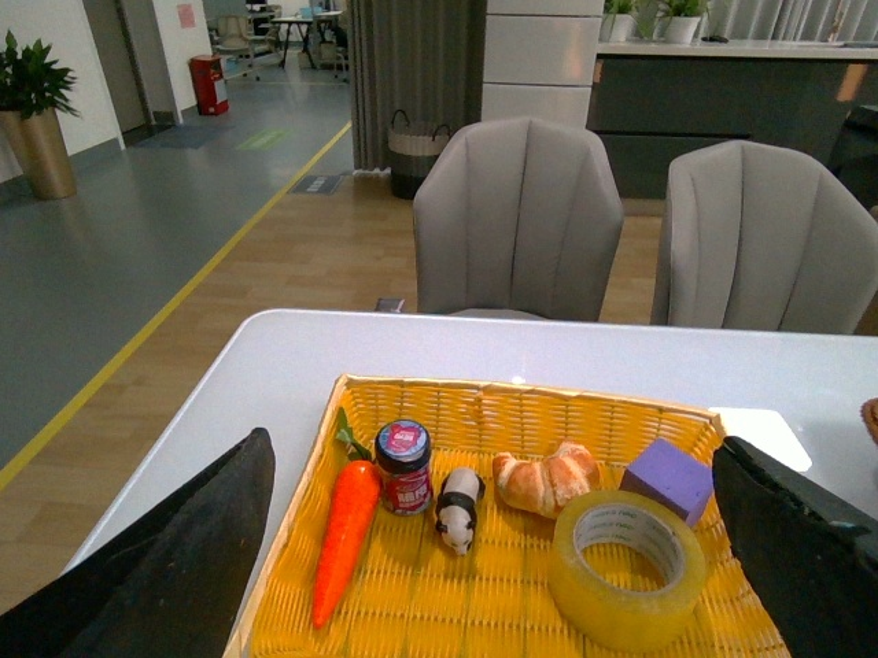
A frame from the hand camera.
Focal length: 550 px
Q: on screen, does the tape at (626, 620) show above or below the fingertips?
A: The tape at (626, 620) appears below the fingertips in the 2D image.
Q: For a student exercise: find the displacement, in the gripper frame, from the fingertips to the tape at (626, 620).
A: That's 12.0 cm right, 28.5 cm down and 14.8 cm forward.
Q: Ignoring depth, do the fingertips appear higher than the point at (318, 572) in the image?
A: Yes.
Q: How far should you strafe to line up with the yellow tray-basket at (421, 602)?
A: Approximately 2.1 cm left.
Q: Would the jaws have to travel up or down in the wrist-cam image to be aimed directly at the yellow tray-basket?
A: Move the hand down.
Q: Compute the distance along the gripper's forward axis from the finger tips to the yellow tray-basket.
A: About 18.6 cm along the axis.
